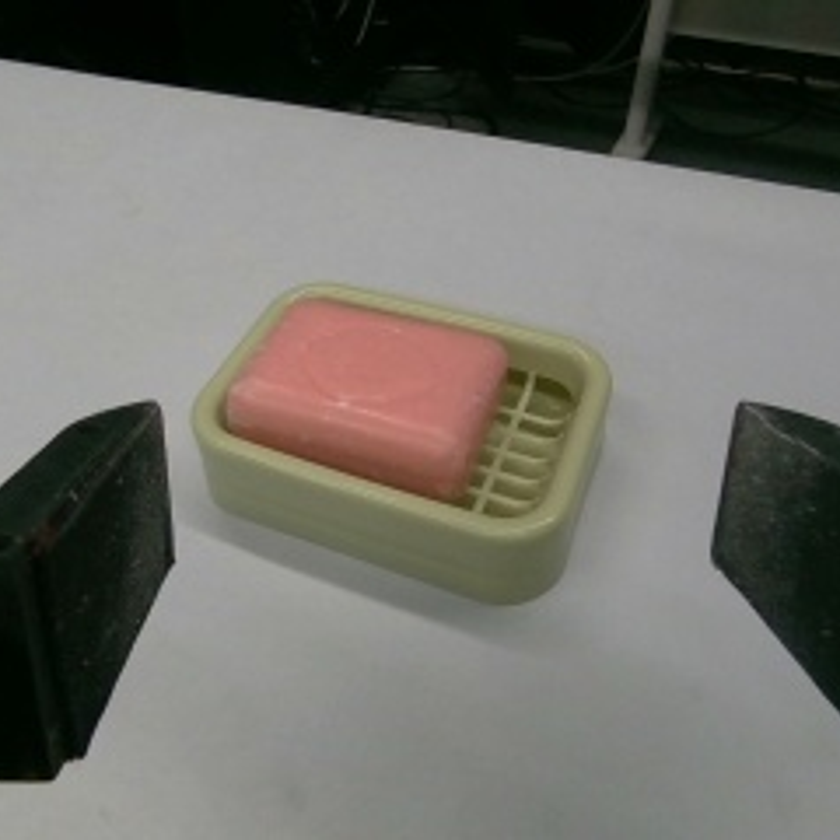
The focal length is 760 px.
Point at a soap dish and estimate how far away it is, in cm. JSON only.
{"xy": [481, 544], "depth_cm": 20.8}
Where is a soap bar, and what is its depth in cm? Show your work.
Location: (362, 393)
Edge pixels: (249, 357), (488, 425)
Size in pixels = √((488 − 249)² + (425 − 357)²) = 248 px
Physical size ≈ 7.7 cm
Distance from the camera = focal length × physical size ÷ size in pixels = 760 × 7.7 ÷ 248 = 23.6 cm
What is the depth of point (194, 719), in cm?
20.9
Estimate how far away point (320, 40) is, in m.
1.771
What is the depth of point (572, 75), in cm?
184.0
